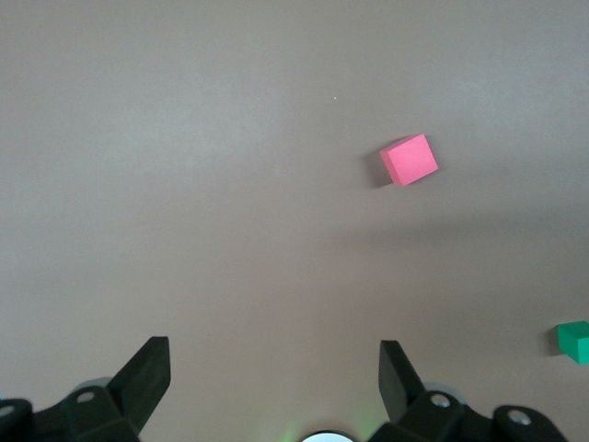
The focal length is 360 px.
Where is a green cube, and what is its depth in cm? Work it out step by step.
Location: (573, 333)
Opposite edges: (572, 322), (572, 358)
Span in pixels = 358 − 322 = 36 px
Actual span ≈ 6.3 cm
Depth = focal length × actual span ÷ span in pixels = 360 × 6.3 ÷ 36 = 63.0 cm
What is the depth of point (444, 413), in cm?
9.9
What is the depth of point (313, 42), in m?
0.563
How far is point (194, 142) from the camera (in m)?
0.602
